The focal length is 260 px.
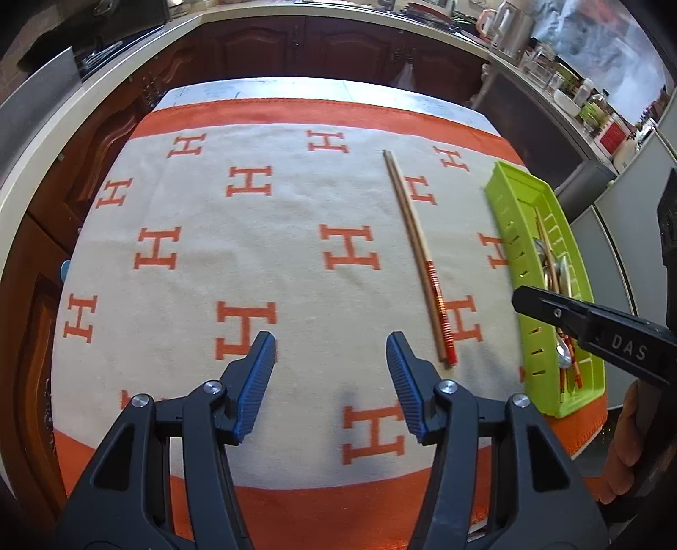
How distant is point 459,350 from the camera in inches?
7.50

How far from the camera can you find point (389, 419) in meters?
0.160

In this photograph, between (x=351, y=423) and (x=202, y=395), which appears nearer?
(x=202, y=395)

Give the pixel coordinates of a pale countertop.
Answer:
(106, 81)

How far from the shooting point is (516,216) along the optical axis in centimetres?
22.8

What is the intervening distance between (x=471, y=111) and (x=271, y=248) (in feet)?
1.745

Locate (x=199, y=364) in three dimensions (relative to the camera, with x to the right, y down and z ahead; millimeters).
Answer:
(-95, 71, 159)

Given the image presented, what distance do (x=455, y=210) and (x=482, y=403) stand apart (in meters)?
0.241

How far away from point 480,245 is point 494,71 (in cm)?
97.2

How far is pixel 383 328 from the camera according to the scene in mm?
192

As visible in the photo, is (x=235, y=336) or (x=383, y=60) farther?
(x=383, y=60)

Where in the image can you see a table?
[262, 89]

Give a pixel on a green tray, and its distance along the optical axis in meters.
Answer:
[512,203], 0.233 meters

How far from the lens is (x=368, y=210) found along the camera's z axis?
0.243 meters

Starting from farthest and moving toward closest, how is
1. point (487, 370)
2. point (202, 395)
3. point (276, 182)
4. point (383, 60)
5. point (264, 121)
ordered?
point (383, 60) > point (264, 121) > point (276, 182) > point (487, 370) > point (202, 395)

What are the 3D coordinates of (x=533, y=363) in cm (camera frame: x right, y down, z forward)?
(18.9, 9.3, 17.6)

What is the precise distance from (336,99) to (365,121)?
0.262ft

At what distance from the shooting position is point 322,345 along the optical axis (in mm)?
180

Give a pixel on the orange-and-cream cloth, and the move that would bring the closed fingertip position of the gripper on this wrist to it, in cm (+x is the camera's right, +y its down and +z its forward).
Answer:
(254, 254), offset (-6.3, -4.3, 7.4)

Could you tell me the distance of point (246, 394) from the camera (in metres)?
0.076

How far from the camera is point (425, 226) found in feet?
0.804
